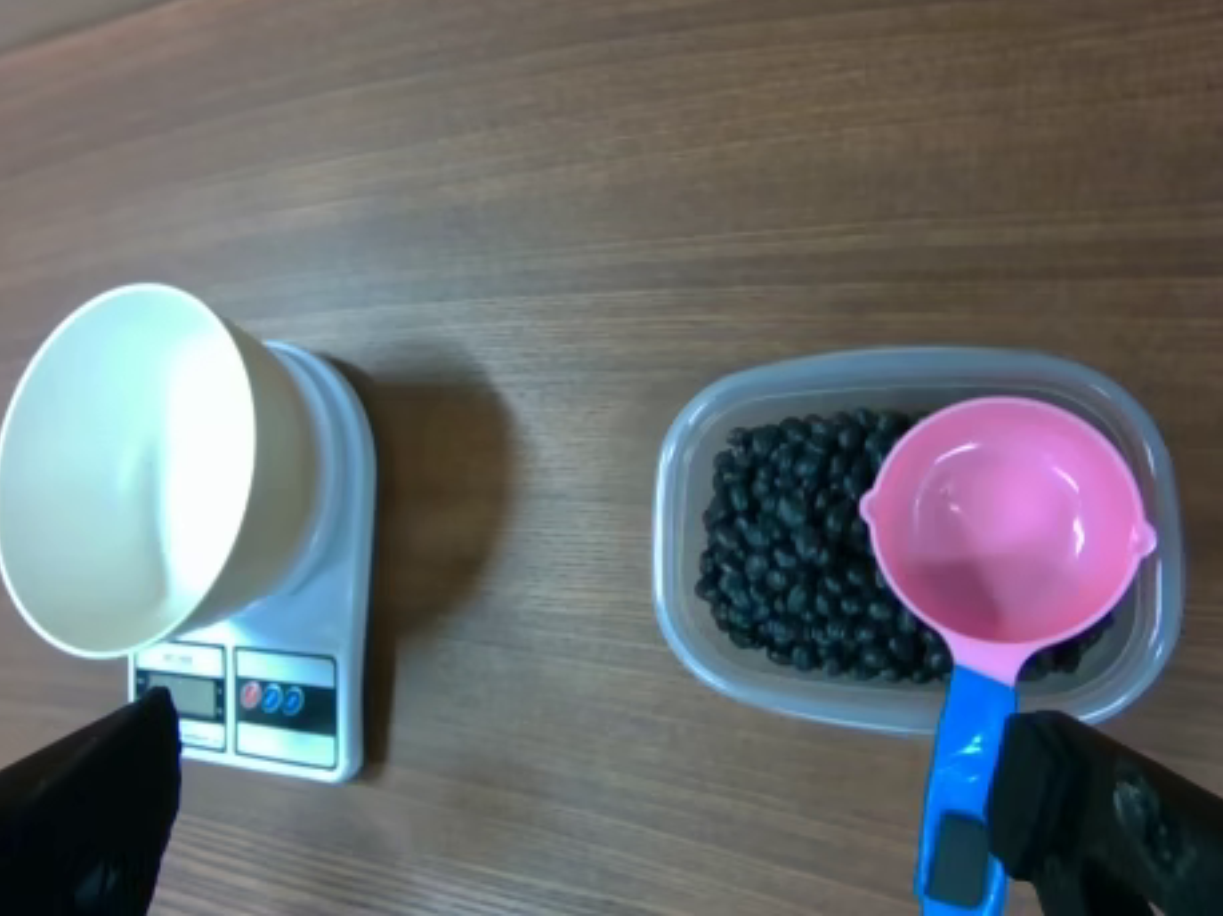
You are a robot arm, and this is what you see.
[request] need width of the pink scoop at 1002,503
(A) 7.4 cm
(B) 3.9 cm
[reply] (A)
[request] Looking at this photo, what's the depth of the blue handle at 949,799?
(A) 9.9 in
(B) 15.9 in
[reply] (A)
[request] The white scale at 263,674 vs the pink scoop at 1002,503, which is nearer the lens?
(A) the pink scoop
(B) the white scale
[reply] (A)
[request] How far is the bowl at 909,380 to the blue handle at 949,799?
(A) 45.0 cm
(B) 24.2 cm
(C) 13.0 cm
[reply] (C)
